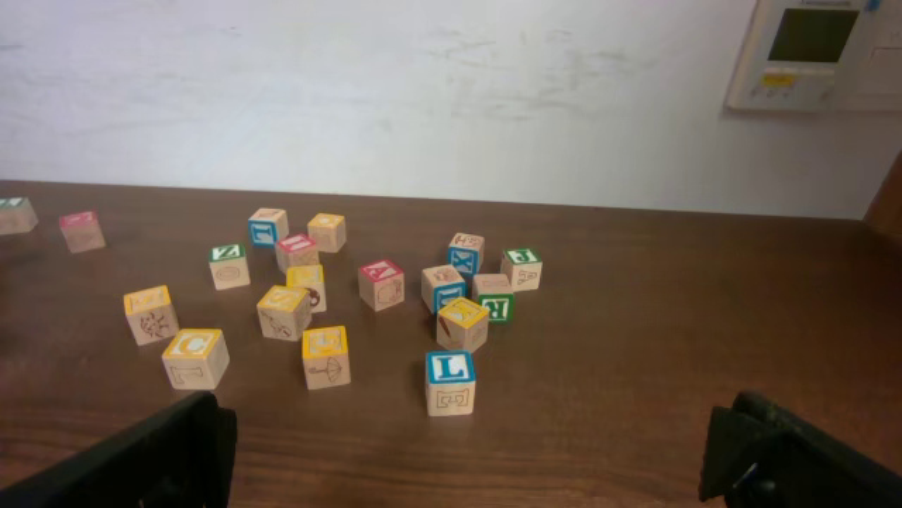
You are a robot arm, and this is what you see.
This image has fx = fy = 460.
<question>Is the cube @ (x=448, y=364) broader than 0.016 m?
A: No
B: Yes</question>
<answer>B</answer>
<question>Toward the cube @ (x=448, y=364), how far does the yellow block @ (x=324, y=343) need to go in each camera direction: left/right, up/down, forward/back?
A: 0.09 m to the right, 0.01 m down, 0.01 m back
B: 0.09 m to the left, 0.01 m down, 0.01 m back</question>
<answer>A</answer>
